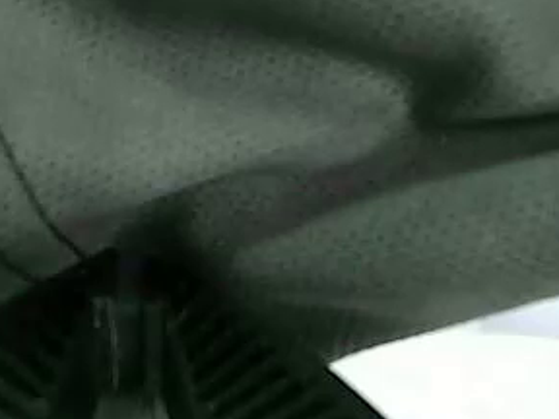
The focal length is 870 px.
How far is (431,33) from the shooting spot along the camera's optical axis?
4.00 inches

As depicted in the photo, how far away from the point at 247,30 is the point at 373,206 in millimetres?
27

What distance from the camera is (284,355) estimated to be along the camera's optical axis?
0.10 meters

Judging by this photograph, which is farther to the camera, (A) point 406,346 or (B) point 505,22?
(A) point 406,346

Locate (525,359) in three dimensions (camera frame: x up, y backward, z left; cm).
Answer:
(-2.1, -12.7, -3.3)

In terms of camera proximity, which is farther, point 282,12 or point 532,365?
point 532,365

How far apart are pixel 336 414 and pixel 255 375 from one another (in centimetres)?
1.0

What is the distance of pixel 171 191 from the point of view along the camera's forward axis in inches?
4.26

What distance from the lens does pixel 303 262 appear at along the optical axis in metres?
0.11

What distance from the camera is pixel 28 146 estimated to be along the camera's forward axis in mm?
104

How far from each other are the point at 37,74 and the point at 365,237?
4.5cm

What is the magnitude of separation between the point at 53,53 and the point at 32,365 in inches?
1.45

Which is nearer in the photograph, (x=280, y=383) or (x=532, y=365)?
(x=280, y=383)

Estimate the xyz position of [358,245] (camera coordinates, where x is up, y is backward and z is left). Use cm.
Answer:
(-0.4, -11.1, -1.0)

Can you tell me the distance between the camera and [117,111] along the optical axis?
10.5cm

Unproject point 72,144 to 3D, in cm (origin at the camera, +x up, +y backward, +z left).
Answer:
(0.8, -10.5, 2.5)

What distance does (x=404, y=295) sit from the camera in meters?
0.11

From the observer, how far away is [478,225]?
110 mm

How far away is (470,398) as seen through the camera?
0.13 m

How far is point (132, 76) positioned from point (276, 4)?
20mm
